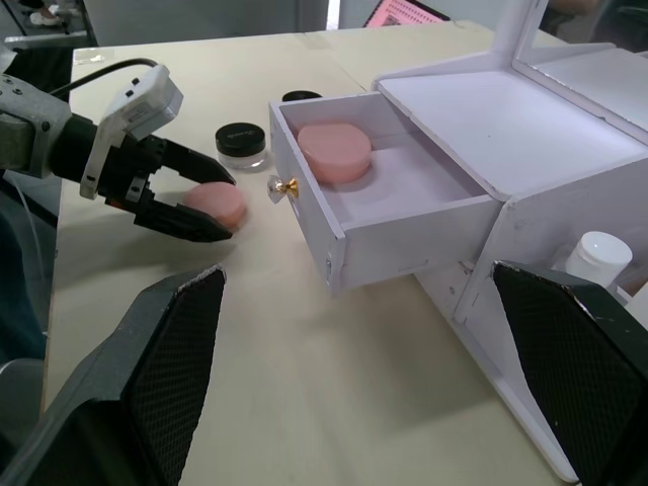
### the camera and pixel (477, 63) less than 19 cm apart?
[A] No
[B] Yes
A

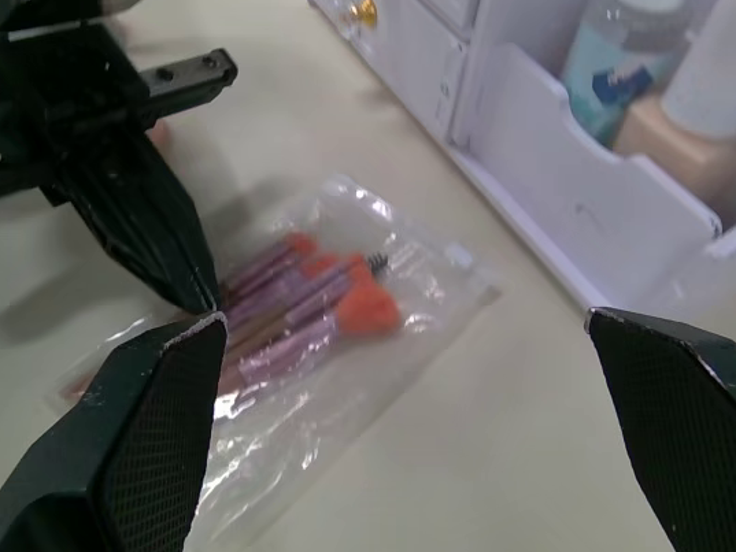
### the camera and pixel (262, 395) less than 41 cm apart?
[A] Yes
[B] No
A

